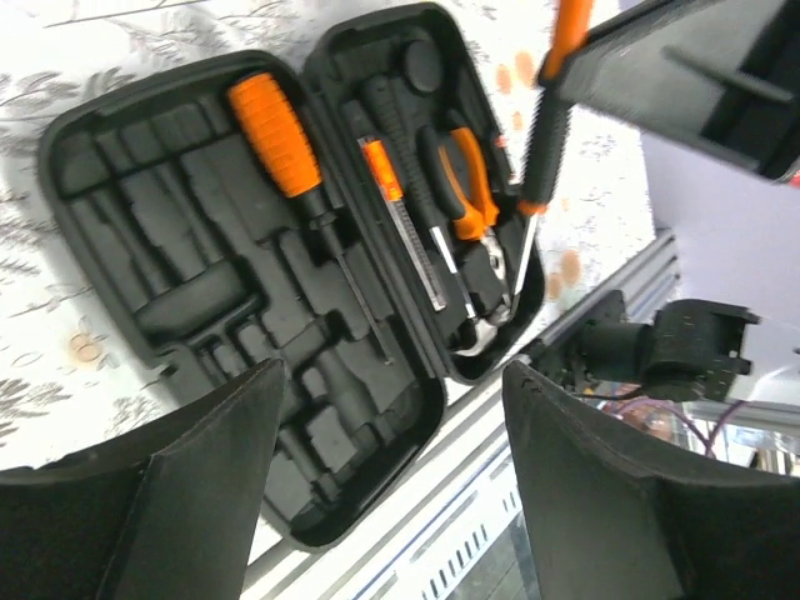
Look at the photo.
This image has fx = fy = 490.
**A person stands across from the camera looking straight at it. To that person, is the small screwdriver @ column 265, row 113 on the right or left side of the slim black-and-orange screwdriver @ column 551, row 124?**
Right.

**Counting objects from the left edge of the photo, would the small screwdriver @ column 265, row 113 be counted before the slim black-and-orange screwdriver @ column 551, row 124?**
Yes.

